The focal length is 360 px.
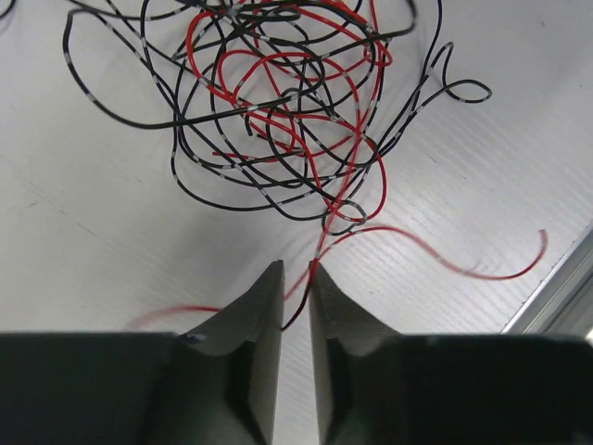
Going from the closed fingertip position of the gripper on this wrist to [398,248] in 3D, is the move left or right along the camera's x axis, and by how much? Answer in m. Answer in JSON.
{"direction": "right", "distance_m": 0.057}

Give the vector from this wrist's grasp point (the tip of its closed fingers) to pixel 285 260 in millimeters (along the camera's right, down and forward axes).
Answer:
(1, -3, 24)

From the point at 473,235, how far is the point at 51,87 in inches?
8.17

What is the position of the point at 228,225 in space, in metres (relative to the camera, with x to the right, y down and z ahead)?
(-0.027, -0.002, 0.170)

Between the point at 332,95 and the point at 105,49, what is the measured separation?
0.331ft

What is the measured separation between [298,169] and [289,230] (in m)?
0.029

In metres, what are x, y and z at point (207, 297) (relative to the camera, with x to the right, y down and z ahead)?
(-0.038, 0.033, 0.175)

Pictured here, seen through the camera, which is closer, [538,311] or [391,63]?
[391,63]

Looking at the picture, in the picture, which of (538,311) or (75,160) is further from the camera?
(538,311)

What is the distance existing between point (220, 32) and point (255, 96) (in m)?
0.030

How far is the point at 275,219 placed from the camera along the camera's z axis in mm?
170

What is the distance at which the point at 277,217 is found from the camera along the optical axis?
0.559 ft

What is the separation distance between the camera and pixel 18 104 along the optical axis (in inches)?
6.24

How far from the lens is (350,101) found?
163mm

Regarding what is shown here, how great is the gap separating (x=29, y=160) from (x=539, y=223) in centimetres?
24.6

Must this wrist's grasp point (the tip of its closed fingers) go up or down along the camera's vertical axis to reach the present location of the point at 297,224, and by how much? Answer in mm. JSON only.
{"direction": "up", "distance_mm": 19}

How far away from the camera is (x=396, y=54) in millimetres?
161

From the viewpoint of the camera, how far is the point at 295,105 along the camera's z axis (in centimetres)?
16.3

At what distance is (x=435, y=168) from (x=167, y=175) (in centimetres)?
12.6

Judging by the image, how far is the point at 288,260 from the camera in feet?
0.570

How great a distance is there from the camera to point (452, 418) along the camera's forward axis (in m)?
0.031

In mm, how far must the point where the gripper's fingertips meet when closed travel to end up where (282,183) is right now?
42

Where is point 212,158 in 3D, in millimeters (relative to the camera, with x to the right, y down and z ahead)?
(-34, -32, 165)

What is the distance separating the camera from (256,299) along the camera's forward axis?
0.347 feet
